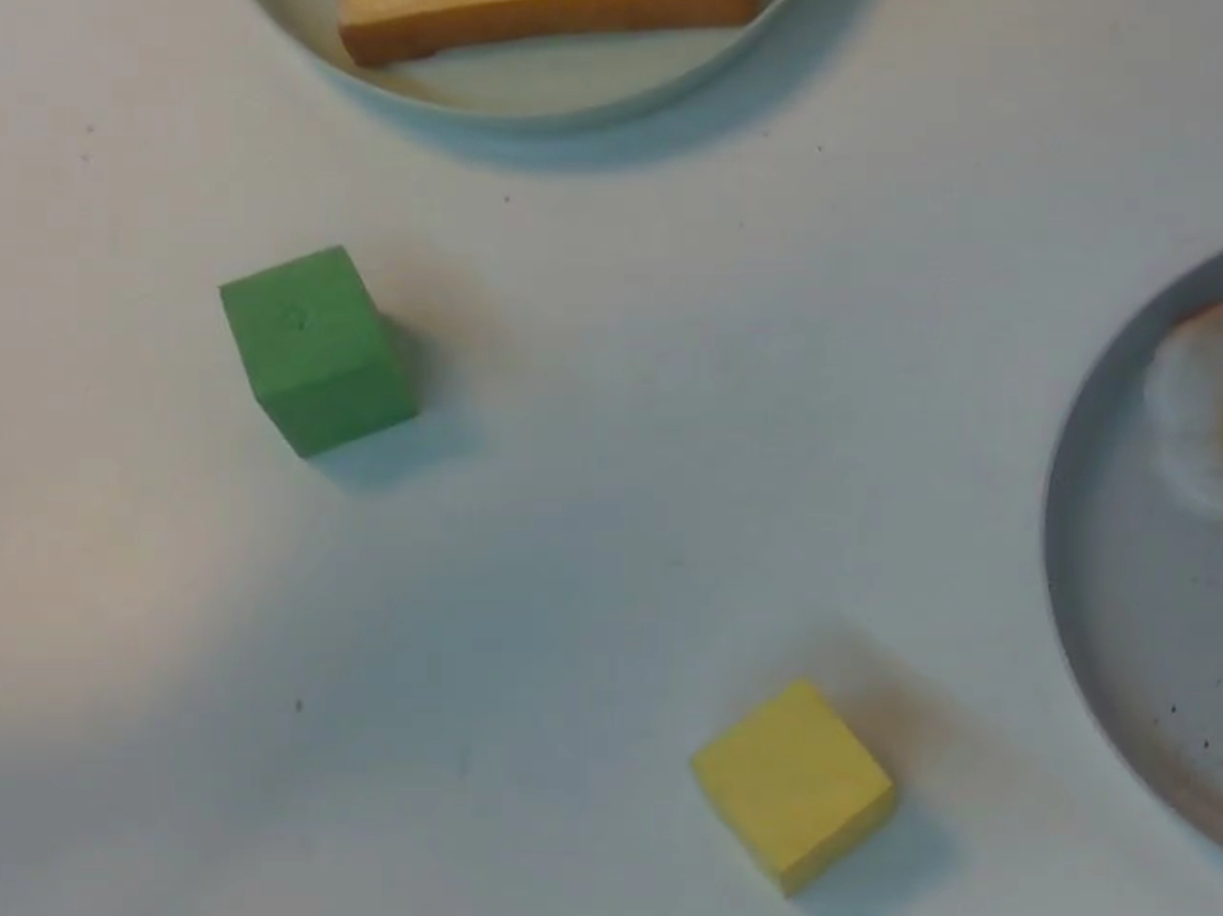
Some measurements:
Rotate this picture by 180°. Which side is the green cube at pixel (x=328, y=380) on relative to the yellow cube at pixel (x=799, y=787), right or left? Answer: right
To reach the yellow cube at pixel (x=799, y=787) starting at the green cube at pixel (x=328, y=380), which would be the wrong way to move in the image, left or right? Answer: left
